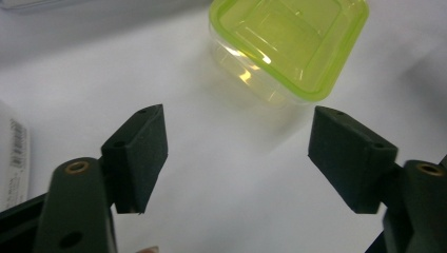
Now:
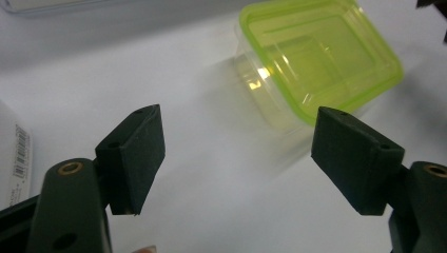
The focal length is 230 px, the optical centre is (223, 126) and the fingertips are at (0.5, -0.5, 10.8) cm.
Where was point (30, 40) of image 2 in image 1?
[23, 36]
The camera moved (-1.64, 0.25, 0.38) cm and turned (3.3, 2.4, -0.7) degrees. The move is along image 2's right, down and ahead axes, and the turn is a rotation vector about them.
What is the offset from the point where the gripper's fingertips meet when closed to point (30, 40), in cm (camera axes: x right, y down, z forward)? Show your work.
Same point in image 1: (23, 36)
Lens distortion: small
With the camera's turn undone = (23, 36) rotated by (-3.3, -2.4, 0.7) degrees = (11, 45)
Disparity in x = 11 - 30 = -19 px
Pixels from centre = 11 - 223 = -212 px
Depth = (focal length * move right - pixels from centre * move ahead) / disparity = (230 * (-1.64) - (-212) * 0.38) / (-19) = (-377.2 - (-80.56)) / (-19) = -296.64 / (-19) = 15.6 cm
Right of the camera ~ -13.3 cm
Down from the camera ~ -5.9 cm
From the fingertips = (right, down, depth) - fingertips = (-13.3, -5.9, 15.6) - (0.5, -0.5, 10.8) = (-13.8, -5.4, 4.8) cm
Between the fingers? no
